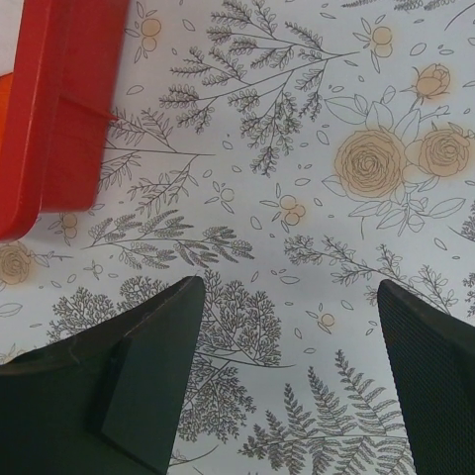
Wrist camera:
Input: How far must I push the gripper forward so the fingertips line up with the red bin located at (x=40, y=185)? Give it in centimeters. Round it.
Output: 5 centimetres
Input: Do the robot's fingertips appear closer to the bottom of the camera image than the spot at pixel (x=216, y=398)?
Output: no
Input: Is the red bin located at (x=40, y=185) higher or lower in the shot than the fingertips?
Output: higher
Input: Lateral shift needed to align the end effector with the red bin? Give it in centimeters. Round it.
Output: 11 centimetres left
